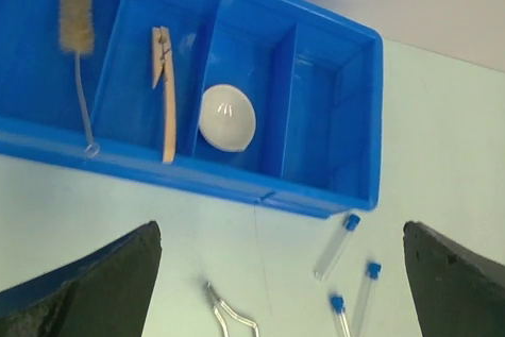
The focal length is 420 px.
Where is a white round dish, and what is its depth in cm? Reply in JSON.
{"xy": [229, 115], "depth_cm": 42.0}
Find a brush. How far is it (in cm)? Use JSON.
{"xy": [77, 34], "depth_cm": 34.4}
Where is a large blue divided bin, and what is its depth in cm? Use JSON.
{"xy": [306, 64], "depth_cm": 48.3}
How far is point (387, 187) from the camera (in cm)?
50.2
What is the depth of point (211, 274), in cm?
39.0
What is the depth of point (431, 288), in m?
0.119
